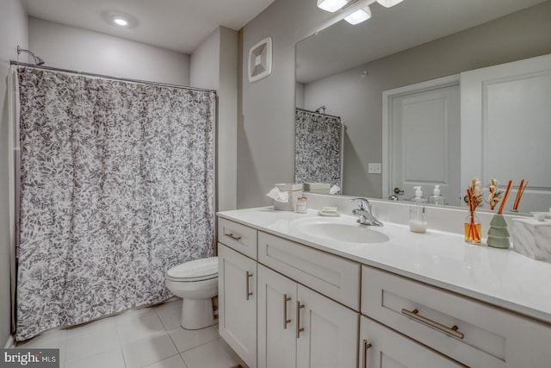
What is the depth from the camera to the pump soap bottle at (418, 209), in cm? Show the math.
Edge pixels: (418, 186), (418, 233)
True span across the line of sight ≈ 20.8 cm
Apparent span = 233 − 186 = 47 px
Focal length ≈ 280 px
Distance = focal length × true span ÷ apparent span = 280 × 20.8 ÷ 47 = 123.9 cm
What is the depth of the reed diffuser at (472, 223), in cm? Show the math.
Edge pixels: (474, 178), (473, 243)
True span across the line of sight ≈ 24.9 cm
Apparent span = √((474 − 473)² + (243 − 178)²) = 65 px
Distance = focal length × true span ÷ apparent span = 280 × 24.9 ÷ 65 = 107.3 cm
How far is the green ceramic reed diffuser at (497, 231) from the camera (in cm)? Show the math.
Edge pixels: (498, 214), (498, 248)
True span across the line of sight ≈ 12.1 cm
Apparent span = 248 − 214 = 34 px
Distance = focal length × true span ÷ apparent span = 280 × 12.1 ÷ 34 = 99.6 cm
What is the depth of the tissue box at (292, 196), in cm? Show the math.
Edge pixels: (274, 186), (303, 186)
True span across the line of sight ≈ 18.5 cm
Apparent span = 303 − 274 = 29 px
Distance = focal length × true span ÷ apparent span = 280 × 18.5 ÷ 29 = 178.6 cm
